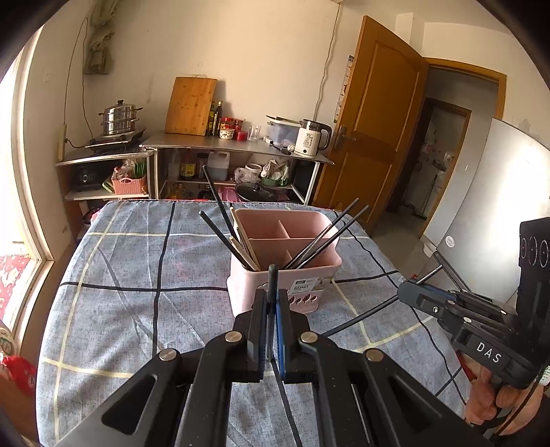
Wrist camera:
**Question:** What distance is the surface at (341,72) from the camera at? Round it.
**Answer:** 128 cm

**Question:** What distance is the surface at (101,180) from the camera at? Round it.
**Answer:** 100 cm

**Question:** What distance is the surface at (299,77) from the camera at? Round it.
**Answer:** 127 cm

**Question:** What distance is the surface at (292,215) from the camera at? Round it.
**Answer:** 33 cm

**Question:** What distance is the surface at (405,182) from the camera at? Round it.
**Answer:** 280 cm

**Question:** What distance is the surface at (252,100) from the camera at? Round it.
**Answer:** 132 cm

